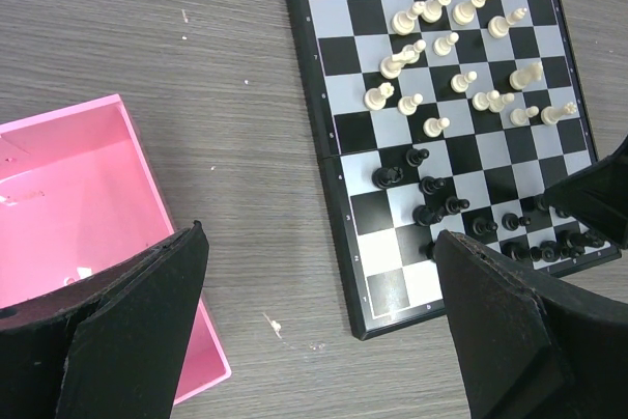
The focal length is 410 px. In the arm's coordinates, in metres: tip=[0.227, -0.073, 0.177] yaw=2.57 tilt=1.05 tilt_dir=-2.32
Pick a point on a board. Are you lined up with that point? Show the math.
Board: pixel (368, 215)
Spot straight below the gripper: (262, 244)
Offset right in the image: about 0.079 m
Offset up in the image: about 0.023 m
Image right, in the arm's axes = (cos(yaw), sin(yaw)) = (cos(2.57), sin(2.57)) = (-0.841, 0.541)
Image up, in the arm's axes = (-sin(yaw), cos(yaw)) = (-0.541, -0.841)
Move = offset right * image right + offset up * image up = 0.079 * (-0.841, 0.541) + 0.023 * (-0.541, -0.841) = (-0.079, 0.023) m
Target = tip + move = (0.227, -0.073) + (-0.079, 0.023) = (0.148, -0.050) m
Distance to move = sqrt((-0.079)^2 + 0.023^2) = 0.082 m
Lined up (within 0.02 m)? 0.082 >= 0.02, so no
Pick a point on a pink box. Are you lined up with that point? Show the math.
Pink box: pixel (83, 176)
Spot straight below the gripper: (262, 244)
Offset right in the image: about -0.123 m
Offset up in the image: about 0.046 m
Image right, in the arm's axes = (cos(yaw), sin(yaw)) = (cos(2.57), sin(2.57)) = (-0.841, 0.541)
Image up, in the arm's axes = (-sin(yaw), cos(yaw)) = (-0.541, -0.841)
Move = offset right * image right + offset up * image up = -0.123 * (-0.841, 0.541) + 0.046 * (-0.541, -0.841) = (0.079, -0.105) m
Target = tip + move = (0.227, -0.073) + (0.079, -0.105) = (0.306, -0.178) m
Distance to move = sqrt(0.079^2 + (-0.105)^2) = 0.131 m
Lined up (within 0.02 m)? 0.131 >= 0.02, so no
